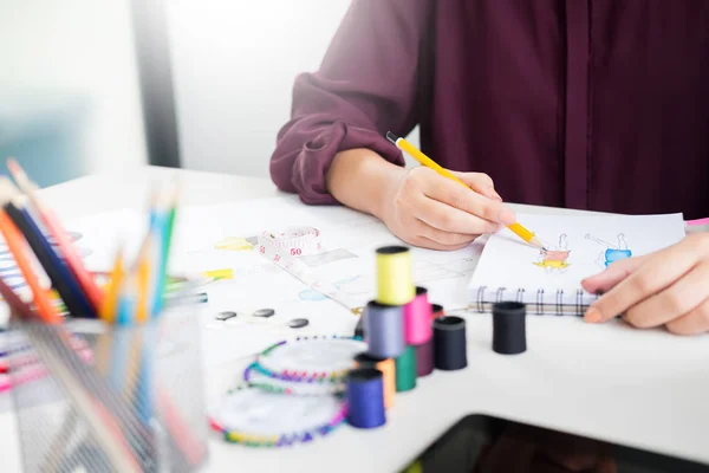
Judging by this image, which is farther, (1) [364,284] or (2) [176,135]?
(2) [176,135]

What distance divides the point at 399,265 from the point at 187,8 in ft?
7.31

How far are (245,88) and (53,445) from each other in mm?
2112

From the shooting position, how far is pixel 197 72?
254cm

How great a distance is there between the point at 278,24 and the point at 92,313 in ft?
6.56

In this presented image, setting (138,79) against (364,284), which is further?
(138,79)

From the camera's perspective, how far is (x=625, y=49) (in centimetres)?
118

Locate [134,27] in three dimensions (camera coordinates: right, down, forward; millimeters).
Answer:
(-717, -678, 2578)

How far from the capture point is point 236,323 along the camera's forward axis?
0.65 m

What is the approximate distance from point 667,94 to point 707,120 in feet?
0.24

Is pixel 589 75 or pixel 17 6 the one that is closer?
pixel 589 75

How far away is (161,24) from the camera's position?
2580 millimetres

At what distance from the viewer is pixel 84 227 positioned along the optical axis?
3.15ft

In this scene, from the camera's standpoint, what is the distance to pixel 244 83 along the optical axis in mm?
2426

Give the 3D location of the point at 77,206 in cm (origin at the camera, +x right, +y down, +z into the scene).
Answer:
(-38, -4, 109)

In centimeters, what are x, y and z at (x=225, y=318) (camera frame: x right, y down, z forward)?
(-11, 7, 66)

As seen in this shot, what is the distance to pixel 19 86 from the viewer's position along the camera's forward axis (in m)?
2.21

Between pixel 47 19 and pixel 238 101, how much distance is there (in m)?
0.59

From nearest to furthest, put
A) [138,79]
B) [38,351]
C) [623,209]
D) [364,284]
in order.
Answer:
[38,351] < [364,284] < [623,209] < [138,79]

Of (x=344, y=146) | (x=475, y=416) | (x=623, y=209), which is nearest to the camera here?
(x=475, y=416)

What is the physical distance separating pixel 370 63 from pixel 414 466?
872 mm

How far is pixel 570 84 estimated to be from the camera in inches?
47.6

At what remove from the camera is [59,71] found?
7.63 ft
